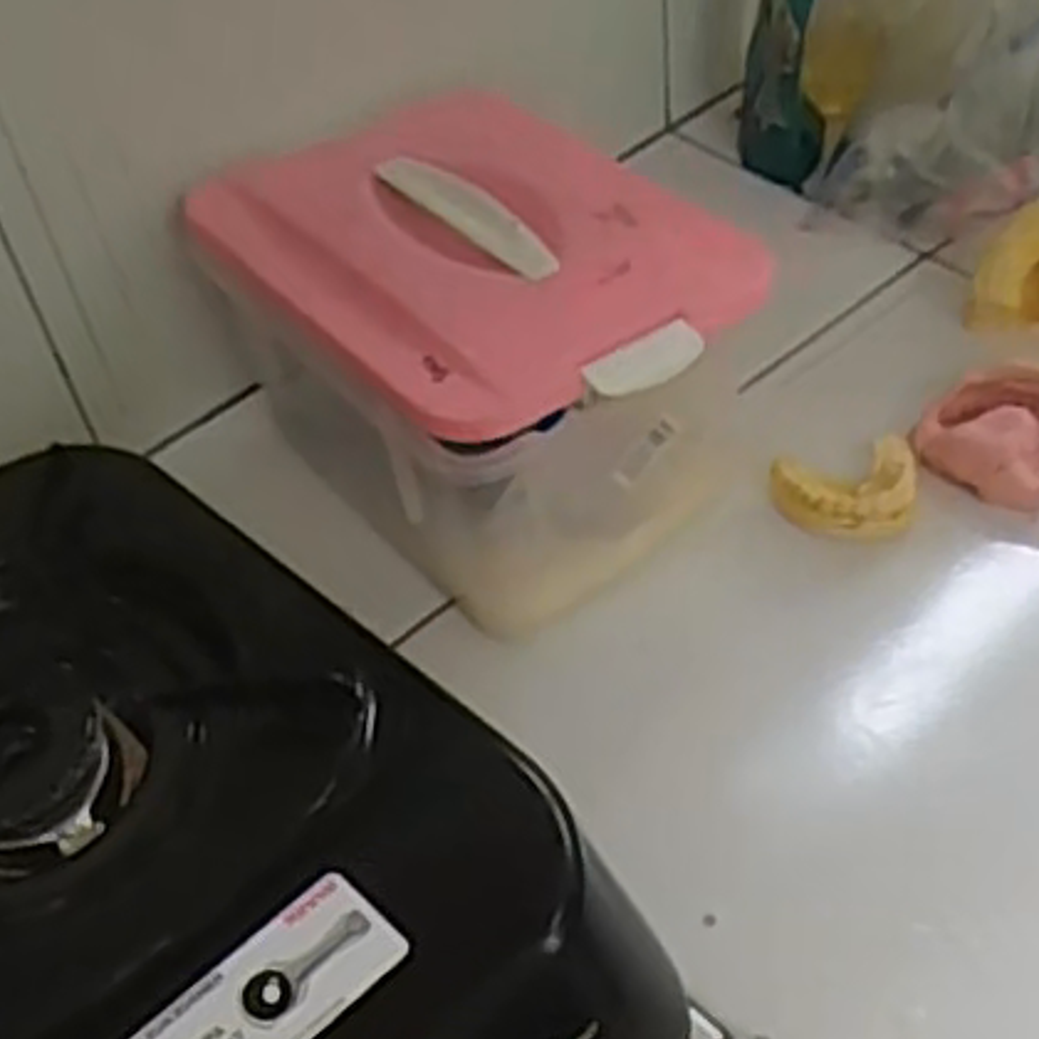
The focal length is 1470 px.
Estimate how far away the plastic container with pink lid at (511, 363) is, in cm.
65.8
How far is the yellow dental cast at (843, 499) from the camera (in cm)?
66.7
